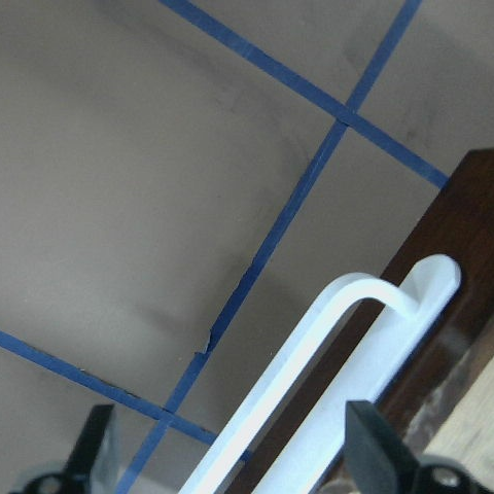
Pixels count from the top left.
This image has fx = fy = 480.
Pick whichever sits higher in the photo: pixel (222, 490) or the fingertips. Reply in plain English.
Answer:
In the photo, the fingertips appear higher than pixel (222, 490).
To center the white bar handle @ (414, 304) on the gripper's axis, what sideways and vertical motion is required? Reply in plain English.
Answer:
Jog 0.069 m to the right and 0.036 m up.
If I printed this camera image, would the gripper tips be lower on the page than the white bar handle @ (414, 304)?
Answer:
Yes.
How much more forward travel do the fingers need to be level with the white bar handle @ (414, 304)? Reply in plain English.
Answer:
About 0.019 m.
